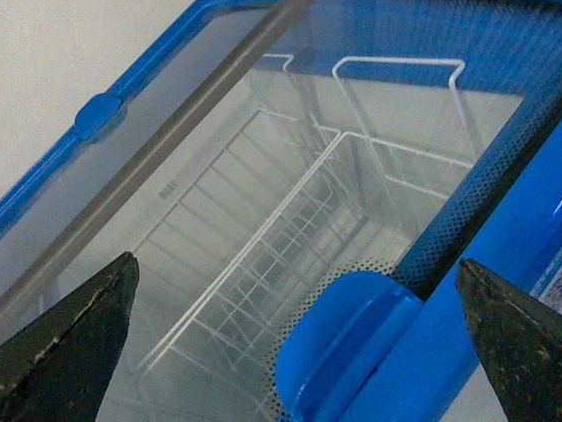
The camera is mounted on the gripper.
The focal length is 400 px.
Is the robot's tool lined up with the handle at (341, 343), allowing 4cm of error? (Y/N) N
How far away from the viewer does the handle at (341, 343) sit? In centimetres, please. Approximately 16.8cm.
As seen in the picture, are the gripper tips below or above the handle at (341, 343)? Above.
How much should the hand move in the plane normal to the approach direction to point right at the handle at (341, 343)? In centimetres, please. Right by 2.5cm, then down by 7.1cm.
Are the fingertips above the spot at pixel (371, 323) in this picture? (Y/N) Y.
